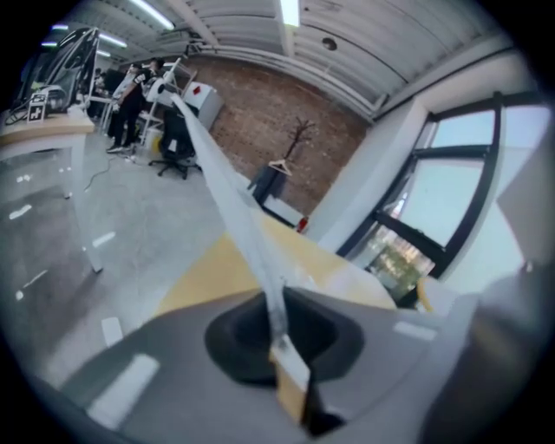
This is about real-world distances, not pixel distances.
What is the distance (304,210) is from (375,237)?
1417mm

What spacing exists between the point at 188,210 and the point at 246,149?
163.0 centimetres

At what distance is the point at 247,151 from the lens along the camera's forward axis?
2.272 m

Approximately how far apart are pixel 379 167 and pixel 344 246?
0.944m

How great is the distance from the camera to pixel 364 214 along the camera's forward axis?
49.88 inches

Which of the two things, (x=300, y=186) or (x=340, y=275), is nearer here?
(x=340, y=275)

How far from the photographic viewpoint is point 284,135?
2108 mm

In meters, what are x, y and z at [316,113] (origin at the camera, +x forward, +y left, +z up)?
(1.895, -0.673, 1.967)

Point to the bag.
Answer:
(230, 199)

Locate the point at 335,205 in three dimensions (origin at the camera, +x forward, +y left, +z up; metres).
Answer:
(1.624, -0.741, 0.213)

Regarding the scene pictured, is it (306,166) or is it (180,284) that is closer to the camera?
(180,284)

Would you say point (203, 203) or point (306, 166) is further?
point (306, 166)

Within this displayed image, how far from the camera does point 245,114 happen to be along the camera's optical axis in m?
2.035

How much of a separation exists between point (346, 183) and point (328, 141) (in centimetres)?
96.7

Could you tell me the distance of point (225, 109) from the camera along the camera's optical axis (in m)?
2.016

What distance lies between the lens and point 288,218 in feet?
8.468

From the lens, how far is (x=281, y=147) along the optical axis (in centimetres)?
218.9

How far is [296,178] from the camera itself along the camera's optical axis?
2.331 meters
